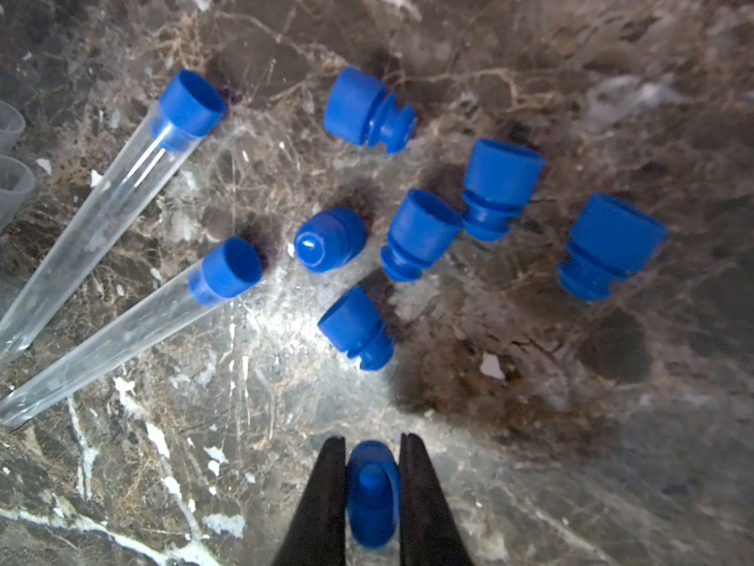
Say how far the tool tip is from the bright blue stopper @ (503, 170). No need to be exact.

About 0.07 m straight-line.

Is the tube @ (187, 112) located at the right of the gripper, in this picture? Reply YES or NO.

NO

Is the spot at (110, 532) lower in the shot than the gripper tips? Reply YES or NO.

YES.

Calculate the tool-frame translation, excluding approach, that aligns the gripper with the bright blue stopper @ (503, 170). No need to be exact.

It's 0.03 m right and 0.06 m up in the gripper's frame.

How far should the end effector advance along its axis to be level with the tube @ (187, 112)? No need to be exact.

0.05 m forward.

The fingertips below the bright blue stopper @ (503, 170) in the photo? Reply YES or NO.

YES.

